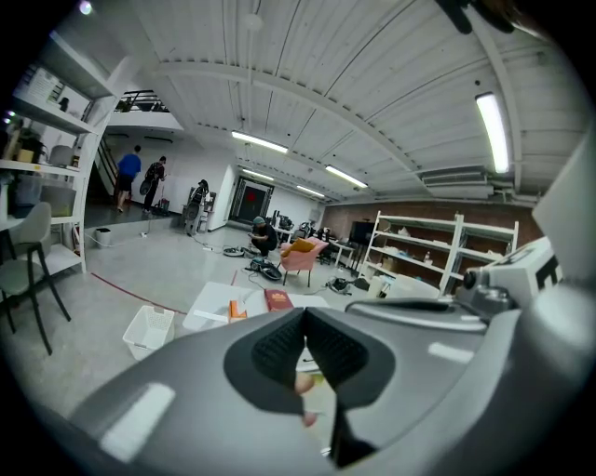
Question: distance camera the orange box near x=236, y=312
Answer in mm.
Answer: roughly 663 millimetres

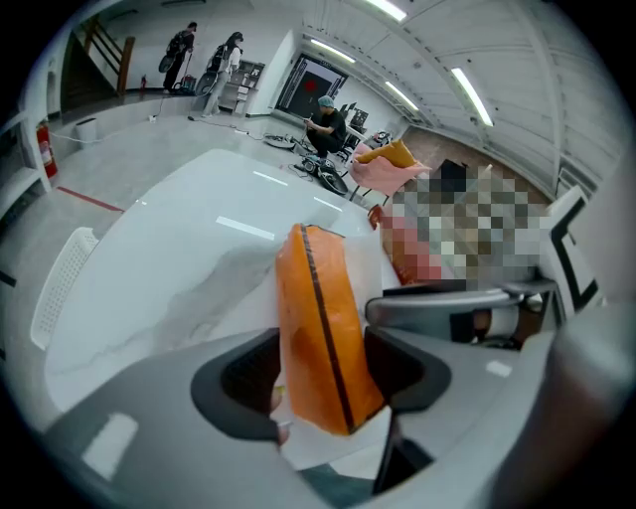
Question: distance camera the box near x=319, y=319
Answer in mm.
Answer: roughly 83 millimetres

